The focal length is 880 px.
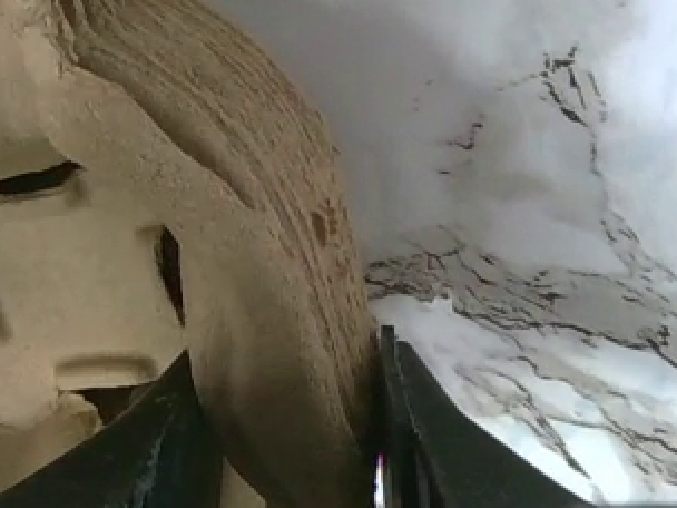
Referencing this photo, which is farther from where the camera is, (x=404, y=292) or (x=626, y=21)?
(x=404, y=292)

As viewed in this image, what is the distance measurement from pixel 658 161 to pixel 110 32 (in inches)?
3.54

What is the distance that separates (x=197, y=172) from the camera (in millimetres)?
103

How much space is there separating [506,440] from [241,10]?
103mm

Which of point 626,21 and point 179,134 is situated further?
point 626,21

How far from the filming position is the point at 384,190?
6.66 inches

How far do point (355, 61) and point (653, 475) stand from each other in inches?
3.94

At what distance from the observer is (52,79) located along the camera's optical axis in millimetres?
99

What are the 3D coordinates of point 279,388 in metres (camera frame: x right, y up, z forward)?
(-0.008, -0.018, 0.116)

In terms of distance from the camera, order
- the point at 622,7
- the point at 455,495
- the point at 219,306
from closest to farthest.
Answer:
the point at 455,495 → the point at 219,306 → the point at 622,7

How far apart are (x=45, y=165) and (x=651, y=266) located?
102 millimetres

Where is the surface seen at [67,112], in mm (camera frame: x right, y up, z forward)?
(-31, 16, 101)

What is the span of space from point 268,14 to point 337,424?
0.265ft

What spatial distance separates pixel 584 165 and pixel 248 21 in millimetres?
67

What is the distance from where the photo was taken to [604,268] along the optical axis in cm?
15.7

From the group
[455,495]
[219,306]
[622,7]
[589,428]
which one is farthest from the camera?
[589,428]

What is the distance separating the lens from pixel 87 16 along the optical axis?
10.2 cm

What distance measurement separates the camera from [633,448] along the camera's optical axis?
0.565 feet

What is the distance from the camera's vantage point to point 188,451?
0.347ft

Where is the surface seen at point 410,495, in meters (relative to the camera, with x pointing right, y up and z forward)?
(0.007, -0.023, 0.084)

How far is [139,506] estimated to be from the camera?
0.277ft

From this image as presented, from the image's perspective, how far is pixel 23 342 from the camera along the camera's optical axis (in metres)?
0.140

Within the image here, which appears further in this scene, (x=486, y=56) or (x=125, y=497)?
(x=486, y=56)
